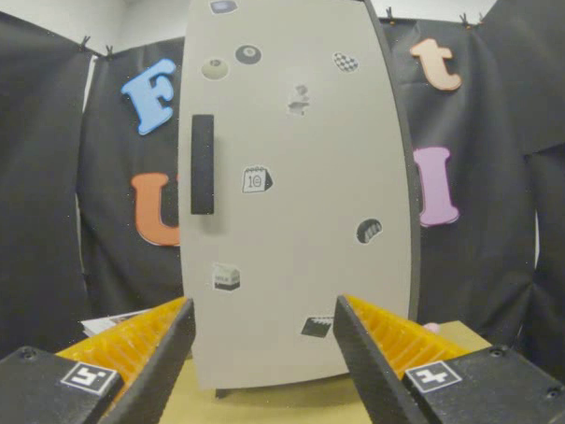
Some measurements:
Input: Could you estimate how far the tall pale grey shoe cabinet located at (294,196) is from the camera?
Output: About 15.5in.
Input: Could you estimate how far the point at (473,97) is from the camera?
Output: About 35.7in.
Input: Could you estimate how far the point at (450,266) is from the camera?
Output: About 37.1in.
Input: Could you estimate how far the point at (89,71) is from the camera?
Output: About 40.6in.
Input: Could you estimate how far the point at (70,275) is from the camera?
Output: About 36.4in.
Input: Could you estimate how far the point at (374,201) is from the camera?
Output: About 16.6in.
